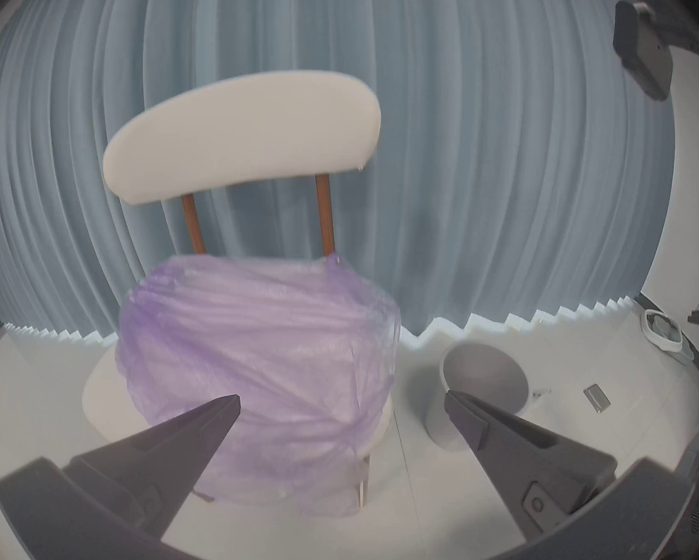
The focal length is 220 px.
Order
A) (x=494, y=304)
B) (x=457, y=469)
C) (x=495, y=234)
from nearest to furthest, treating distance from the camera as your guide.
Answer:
1. (x=457, y=469)
2. (x=495, y=234)
3. (x=494, y=304)

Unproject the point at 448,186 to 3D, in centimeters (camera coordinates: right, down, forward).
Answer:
(26.9, -25.4, 54.5)

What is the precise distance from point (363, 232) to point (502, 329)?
2.609 feet

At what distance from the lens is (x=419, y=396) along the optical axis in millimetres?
623

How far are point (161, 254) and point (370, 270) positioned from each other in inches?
25.65

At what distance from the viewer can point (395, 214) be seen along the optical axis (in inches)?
25.31

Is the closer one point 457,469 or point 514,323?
point 457,469

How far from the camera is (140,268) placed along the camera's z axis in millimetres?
529

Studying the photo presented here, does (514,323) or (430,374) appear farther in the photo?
(514,323)

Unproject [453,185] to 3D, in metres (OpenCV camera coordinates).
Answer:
(0.284, -0.257, 0.543)

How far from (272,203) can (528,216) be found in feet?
2.819

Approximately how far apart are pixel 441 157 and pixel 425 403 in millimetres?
711

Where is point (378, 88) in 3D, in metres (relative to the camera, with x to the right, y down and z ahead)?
(0.076, -0.460, 0.427)

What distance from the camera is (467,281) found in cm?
75.9

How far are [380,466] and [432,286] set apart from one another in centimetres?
54.6

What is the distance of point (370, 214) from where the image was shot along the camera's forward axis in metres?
0.570

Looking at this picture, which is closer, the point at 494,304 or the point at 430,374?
the point at 430,374

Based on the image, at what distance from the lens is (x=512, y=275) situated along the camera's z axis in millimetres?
752

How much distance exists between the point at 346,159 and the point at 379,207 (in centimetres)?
26.2

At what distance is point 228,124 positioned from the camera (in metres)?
0.286

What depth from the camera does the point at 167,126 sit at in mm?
258

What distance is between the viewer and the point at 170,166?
0.985 ft

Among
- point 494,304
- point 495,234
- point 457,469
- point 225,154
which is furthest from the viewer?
point 494,304
